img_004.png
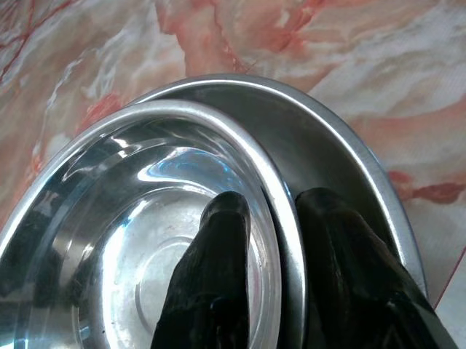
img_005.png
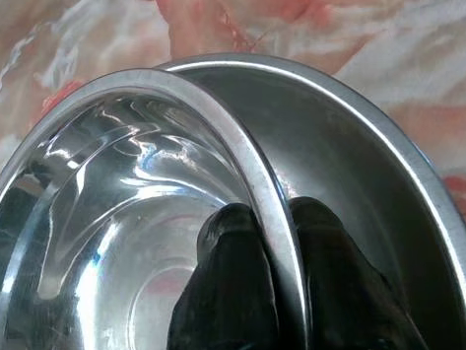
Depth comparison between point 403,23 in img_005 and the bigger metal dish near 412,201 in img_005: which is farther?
Point 403,23 in img_005
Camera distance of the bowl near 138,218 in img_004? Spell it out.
Fifteen centimetres
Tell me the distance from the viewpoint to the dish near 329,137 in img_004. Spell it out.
Eleven centimetres
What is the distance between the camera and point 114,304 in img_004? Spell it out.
Fourteen centimetres
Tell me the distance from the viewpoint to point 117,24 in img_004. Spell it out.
Twenty-six centimetres
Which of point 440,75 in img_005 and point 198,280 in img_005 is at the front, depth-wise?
Point 198,280 in img_005
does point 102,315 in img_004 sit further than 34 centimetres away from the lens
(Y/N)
N
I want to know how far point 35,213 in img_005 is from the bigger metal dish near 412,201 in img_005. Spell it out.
Thirteen centimetres
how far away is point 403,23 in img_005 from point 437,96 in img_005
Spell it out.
Three centimetres
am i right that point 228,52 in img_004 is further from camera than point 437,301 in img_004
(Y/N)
Y
